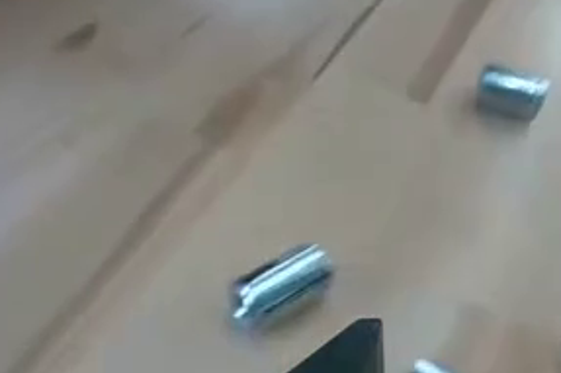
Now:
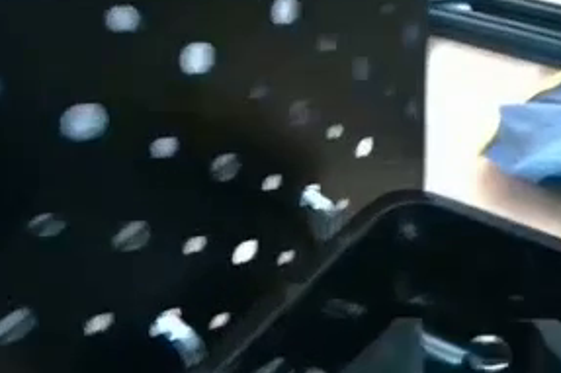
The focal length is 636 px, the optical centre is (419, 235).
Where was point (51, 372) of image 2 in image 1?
out of view
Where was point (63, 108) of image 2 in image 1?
out of view
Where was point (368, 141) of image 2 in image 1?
out of view
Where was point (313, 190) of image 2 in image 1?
out of view
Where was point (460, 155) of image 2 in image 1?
out of view
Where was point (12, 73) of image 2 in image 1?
out of view
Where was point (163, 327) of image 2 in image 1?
out of view
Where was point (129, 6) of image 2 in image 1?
out of view
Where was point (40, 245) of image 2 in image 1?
out of view
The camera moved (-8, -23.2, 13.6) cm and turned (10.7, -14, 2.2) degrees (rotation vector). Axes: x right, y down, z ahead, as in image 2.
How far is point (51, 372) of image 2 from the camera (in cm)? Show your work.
Same point in image 1: out of view, so can't triangulate
Estimated depth ≈ 11.3 cm
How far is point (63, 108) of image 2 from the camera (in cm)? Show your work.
Same point in image 1: out of view, so can't triangulate
Estimated depth ≈ 9.8 cm
